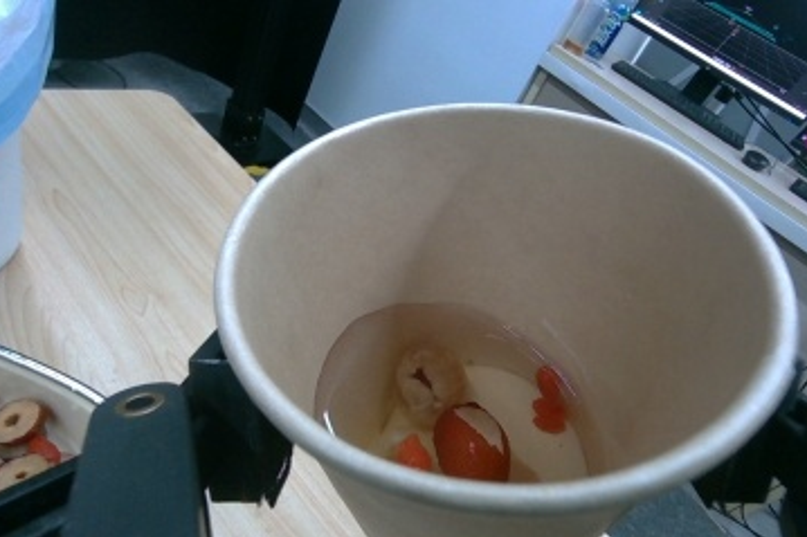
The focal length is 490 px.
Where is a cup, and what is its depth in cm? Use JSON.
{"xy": [581, 225], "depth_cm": 11.2}
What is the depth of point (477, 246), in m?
0.133
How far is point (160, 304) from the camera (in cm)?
38.3
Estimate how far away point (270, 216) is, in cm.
8.3
